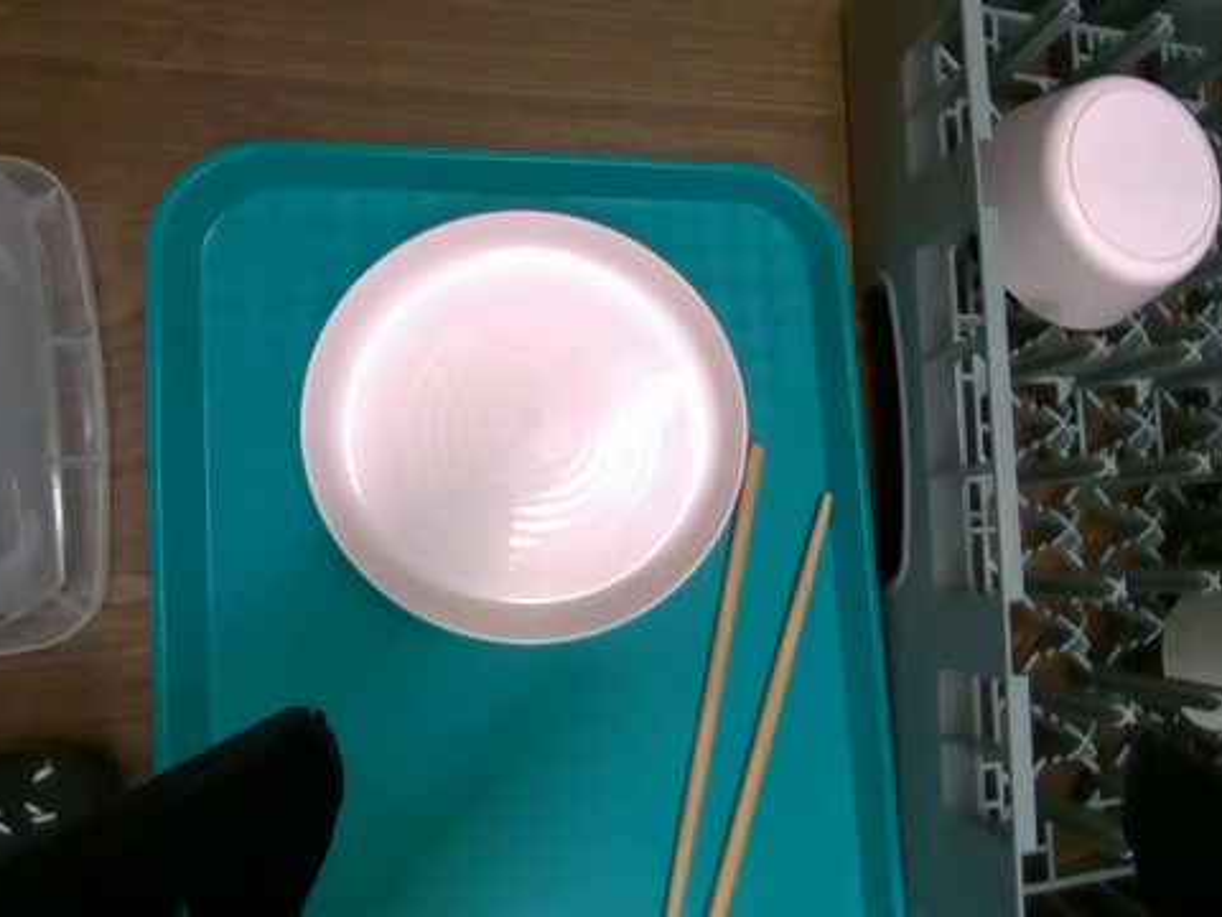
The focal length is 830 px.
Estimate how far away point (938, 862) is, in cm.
36.5
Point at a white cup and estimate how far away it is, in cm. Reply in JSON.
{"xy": [1098, 156], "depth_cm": 36.2}
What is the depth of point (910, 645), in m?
0.386
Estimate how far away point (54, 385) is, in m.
0.318
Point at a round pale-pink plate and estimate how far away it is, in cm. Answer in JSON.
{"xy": [525, 431], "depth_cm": 36.9}
